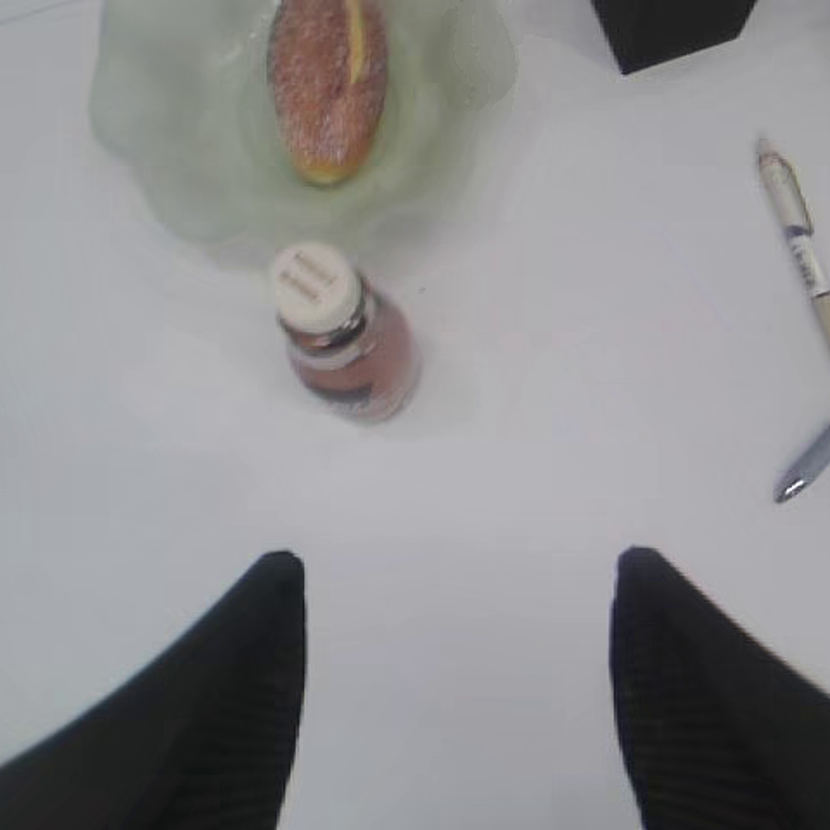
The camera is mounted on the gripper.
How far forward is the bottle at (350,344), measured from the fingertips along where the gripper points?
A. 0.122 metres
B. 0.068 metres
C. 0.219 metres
C
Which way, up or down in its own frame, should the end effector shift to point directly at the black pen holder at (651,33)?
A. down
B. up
B
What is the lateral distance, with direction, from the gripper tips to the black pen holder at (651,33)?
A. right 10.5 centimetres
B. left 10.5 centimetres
A
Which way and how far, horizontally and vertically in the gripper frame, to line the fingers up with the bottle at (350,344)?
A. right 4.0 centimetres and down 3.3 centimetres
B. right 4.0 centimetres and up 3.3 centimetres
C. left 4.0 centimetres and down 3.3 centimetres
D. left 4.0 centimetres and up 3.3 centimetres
C
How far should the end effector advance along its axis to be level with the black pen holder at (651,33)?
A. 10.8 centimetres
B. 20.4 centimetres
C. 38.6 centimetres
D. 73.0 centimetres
C
